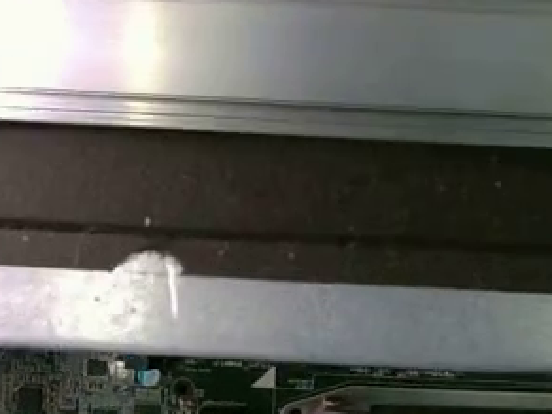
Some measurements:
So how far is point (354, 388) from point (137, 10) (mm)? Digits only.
126
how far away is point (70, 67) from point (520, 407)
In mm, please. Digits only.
163
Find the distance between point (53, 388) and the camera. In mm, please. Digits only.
217
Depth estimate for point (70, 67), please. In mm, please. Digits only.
226
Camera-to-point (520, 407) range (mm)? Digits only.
208
